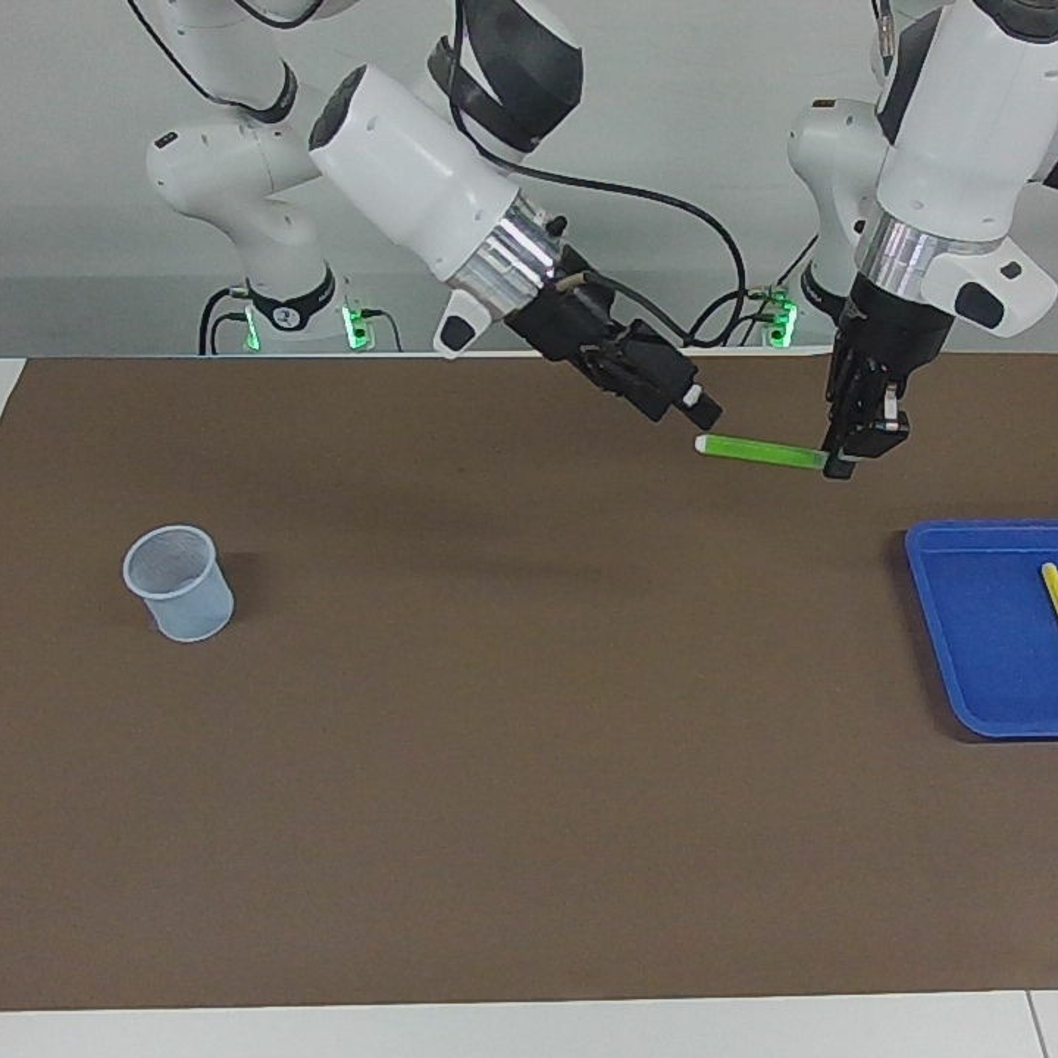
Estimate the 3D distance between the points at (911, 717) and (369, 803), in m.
0.560
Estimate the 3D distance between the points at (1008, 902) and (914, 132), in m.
0.681
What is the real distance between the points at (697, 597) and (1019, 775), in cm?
37.0
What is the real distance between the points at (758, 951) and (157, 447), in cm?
90.4
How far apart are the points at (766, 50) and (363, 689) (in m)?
1.283
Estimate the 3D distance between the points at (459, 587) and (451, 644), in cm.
7.4
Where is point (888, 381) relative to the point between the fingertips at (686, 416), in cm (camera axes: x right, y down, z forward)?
13.3, -1.4, -8.9
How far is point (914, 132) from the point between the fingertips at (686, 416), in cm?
26.3
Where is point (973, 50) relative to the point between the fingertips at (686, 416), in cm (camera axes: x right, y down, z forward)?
13.2, -17.6, -22.8
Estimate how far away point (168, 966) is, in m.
0.794
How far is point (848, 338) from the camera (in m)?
0.645
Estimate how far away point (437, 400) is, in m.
1.192
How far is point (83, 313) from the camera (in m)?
1.936
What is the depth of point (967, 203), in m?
0.550
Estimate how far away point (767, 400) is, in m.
1.204
